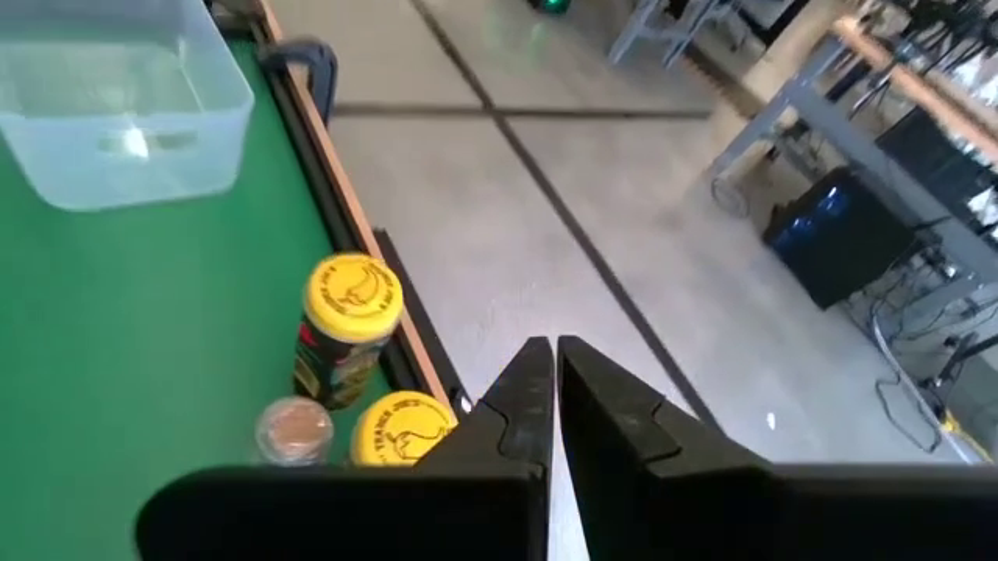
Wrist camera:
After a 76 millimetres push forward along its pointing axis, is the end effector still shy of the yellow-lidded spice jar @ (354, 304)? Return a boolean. true
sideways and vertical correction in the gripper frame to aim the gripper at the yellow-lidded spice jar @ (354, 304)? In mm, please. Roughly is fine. 82 millimetres left and 46 millimetres down
